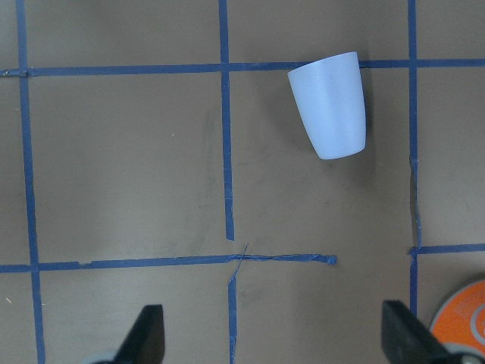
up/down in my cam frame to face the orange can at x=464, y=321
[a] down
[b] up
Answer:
[a] down
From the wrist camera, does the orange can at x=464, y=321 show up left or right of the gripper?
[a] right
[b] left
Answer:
[a] right
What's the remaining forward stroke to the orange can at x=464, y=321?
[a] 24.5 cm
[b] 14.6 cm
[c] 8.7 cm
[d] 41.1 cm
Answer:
[a] 24.5 cm
